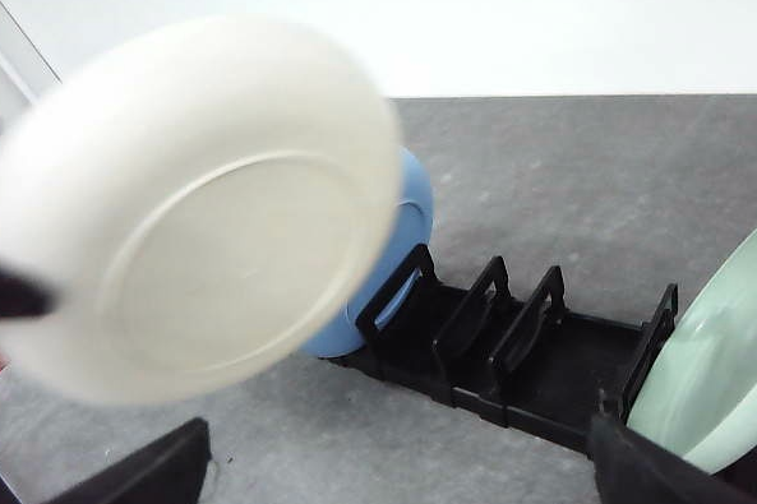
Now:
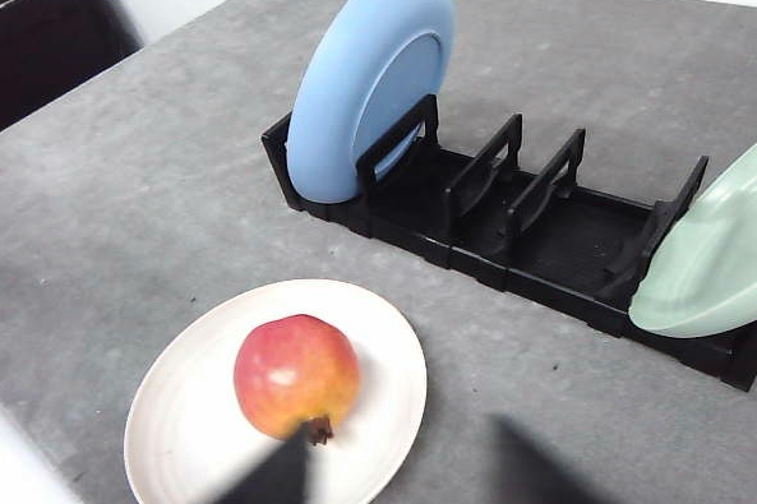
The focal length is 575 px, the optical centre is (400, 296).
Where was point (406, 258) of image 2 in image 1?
[416, 399]
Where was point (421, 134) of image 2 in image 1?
[420, 276]
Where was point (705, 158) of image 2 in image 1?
[673, 286]
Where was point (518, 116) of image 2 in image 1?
[498, 258]
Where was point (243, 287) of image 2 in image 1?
[272, 443]
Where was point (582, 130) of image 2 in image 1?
[556, 266]
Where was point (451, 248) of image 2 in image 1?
[452, 389]
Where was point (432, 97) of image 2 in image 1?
[421, 246]
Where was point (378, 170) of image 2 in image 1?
[379, 320]
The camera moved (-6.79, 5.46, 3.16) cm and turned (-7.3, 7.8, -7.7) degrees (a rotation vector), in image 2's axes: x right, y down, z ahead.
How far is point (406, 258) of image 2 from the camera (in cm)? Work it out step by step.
Match in image 1: (416, 399)
Lens distortion: small
Without the rotation = (416, 399) rotated by (7.3, -7.8, 7.7) degrees = (329, 321)
Disparity in x = 329 − 406 = -77 px
Pixels from centre = 329 − 400 = -71 px
Depth = (focal length × move right − pixels from centre × move ahead) ÷ disparity = (575 × (-6.79) − (-71) × 3.16) ÷ (-77) = (-3904.25 − (-224.36)) ÷ (-77) = -3679.89 ÷ (-77) = 47.8 cm
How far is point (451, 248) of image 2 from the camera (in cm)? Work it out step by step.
Match in image 1: (452, 389)
Lens distortion: small
Without the rotation = (452, 389) rotated by (7.3, -7.8, 7.7) degrees = (366, 316)
Disparity in x = 366 − 451 = -85 px
Pixels from centre = 366 − 400 = -34 px
Depth = (focal length × move right − pixels from centre × move ahead) ÷ disparity = (575 × (-6.79) − (-34) × 3.16) ÷ (-85) = (-3904.25 − (-107.44)) ÷ (-85) = -3796.81 ÷ (-85) = 44.7 cm
